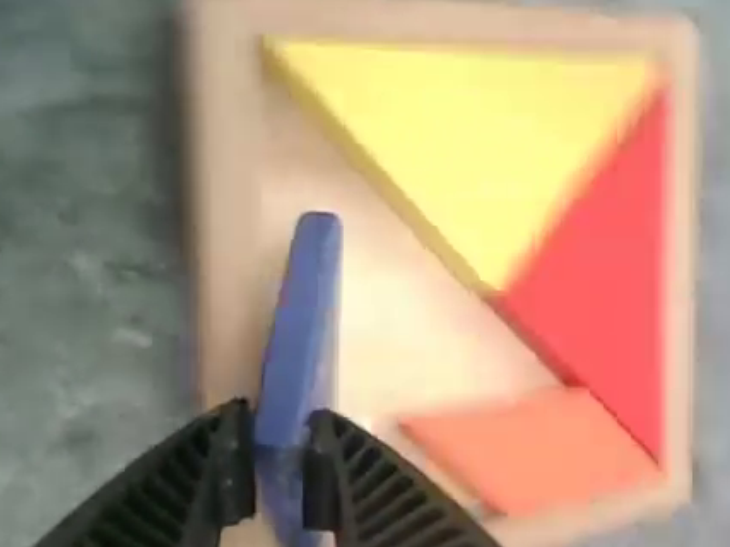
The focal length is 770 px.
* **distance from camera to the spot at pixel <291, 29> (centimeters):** 13.7
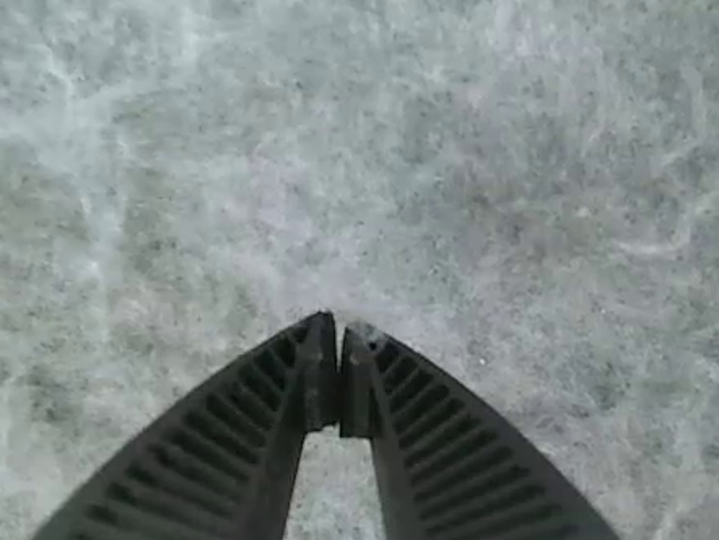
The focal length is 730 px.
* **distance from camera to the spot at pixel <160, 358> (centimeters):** 16.6
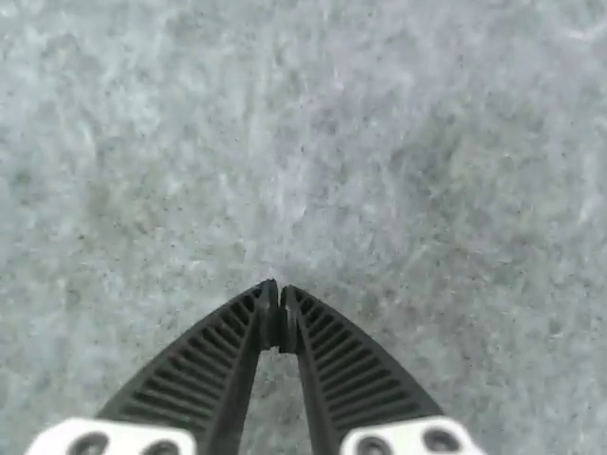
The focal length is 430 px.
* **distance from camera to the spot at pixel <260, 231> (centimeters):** 13.3
